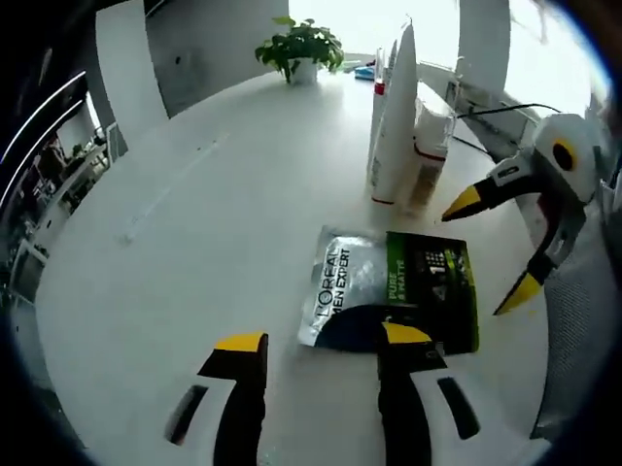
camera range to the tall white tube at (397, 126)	12.2 cm
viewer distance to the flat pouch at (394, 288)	16.2 cm
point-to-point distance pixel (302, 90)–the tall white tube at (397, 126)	66.7 cm
